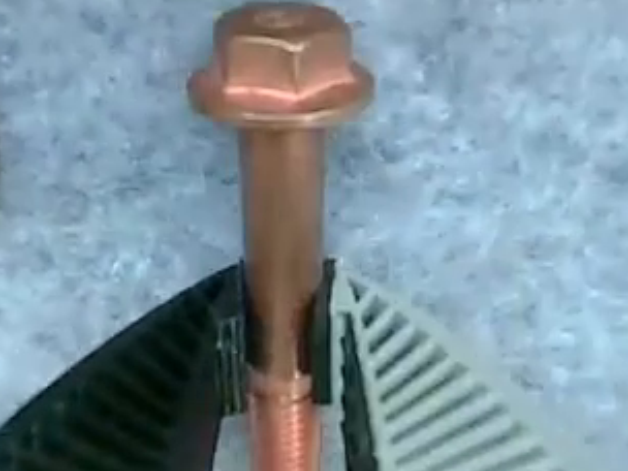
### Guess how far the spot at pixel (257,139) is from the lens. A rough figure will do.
Estimated at 4 inches.

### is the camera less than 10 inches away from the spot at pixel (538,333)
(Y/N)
Y

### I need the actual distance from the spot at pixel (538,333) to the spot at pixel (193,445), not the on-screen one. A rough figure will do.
Around 2 inches.

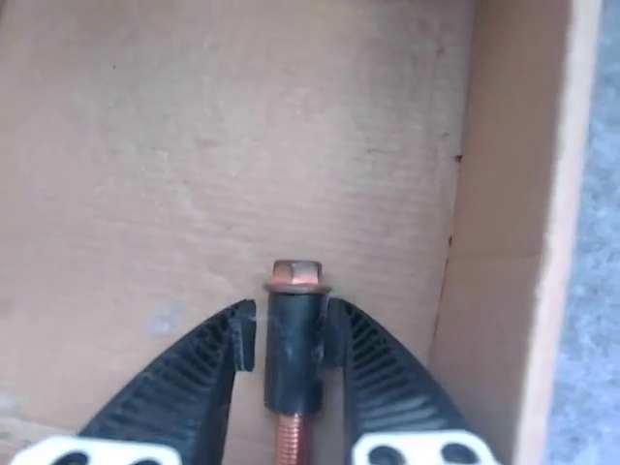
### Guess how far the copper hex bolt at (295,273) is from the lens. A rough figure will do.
Estimated at 5 inches.

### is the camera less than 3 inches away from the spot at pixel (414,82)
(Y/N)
N

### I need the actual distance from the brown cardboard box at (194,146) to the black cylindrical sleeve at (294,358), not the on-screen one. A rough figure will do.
Around 3 inches.

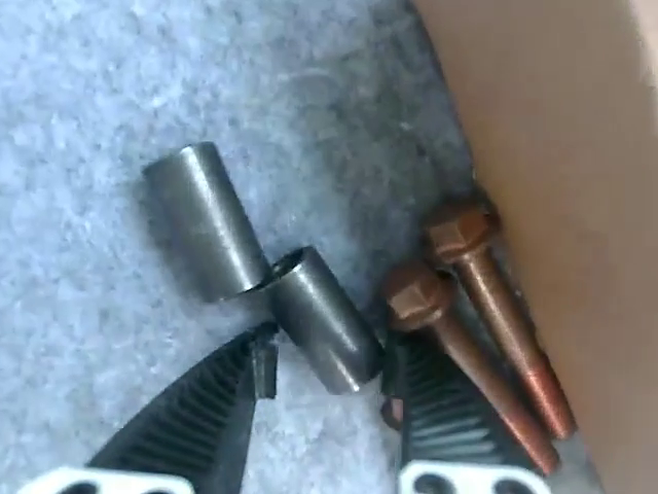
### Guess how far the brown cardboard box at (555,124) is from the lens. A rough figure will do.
Estimated at 3 inches.

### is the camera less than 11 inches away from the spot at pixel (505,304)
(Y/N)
Y

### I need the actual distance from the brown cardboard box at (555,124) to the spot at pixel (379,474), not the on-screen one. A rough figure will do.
Around 4 inches.

